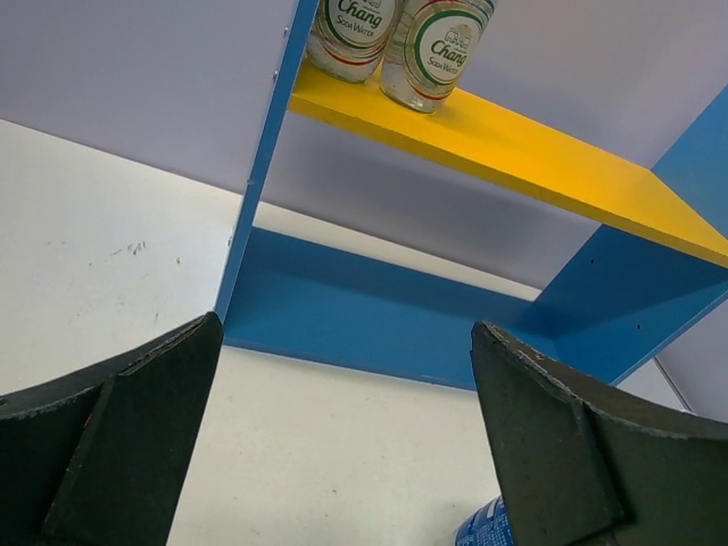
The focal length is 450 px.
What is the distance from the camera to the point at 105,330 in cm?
43.0

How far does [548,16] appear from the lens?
0.533m

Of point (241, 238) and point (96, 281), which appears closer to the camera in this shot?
point (241, 238)

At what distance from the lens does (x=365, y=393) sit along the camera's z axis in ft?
1.630

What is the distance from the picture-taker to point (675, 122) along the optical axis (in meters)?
0.619

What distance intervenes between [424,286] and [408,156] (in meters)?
0.192

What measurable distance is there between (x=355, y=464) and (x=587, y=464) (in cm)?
39.1

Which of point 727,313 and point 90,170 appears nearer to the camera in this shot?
point 90,170

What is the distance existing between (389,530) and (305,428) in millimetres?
120

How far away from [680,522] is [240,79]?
0.614 m

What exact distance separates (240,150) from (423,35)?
359 millimetres

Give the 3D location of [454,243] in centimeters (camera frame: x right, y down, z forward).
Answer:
(15.4, -5.3, 74.4)

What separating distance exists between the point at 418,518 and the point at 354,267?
33.2 cm

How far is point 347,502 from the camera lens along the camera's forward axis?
40.0cm

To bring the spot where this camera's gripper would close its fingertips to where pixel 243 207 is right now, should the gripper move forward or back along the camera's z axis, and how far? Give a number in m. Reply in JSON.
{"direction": "forward", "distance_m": 0.220}

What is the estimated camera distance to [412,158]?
64.5cm

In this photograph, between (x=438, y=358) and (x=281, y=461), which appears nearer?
(x=281, y=461)

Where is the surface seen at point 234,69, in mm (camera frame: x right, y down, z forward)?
(-161, -260, 558)

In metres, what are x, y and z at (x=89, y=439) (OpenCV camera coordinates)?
(-0.049, 0.030, 0.080)

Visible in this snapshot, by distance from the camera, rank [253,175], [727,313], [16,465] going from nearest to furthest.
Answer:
[16,465] < [253,175] < [727,313]

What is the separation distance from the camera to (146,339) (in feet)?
1.444

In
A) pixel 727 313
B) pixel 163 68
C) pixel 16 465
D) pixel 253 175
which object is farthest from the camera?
pixel 727 313

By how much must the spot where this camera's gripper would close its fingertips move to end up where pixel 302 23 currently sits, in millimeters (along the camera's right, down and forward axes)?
(-33, -180, 135)

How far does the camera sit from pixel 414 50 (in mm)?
352

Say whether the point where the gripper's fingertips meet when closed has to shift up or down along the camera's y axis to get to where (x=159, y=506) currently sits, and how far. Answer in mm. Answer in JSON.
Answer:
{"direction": "down", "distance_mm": 39}

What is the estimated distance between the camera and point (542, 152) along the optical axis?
1.448 ft

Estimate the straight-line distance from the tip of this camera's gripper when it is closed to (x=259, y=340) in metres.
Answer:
0.350
